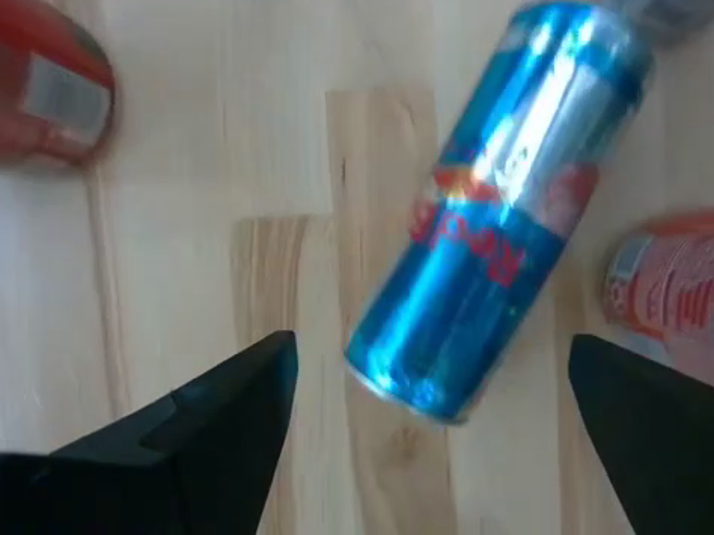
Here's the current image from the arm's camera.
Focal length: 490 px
How far apart are the fingertips and the blue canned beverage (centimetres)? Answer: around 5.5 cm
For a straight-on approach to the can near (9, 76), what lateral and vertical repositioning does the gripper need first (centimetres)? Answer: left 11.9 cm, up 6.0 cm
Depth of the can near (9, 76) from the viewer (centimetres)? Answer: around 13.8 cm
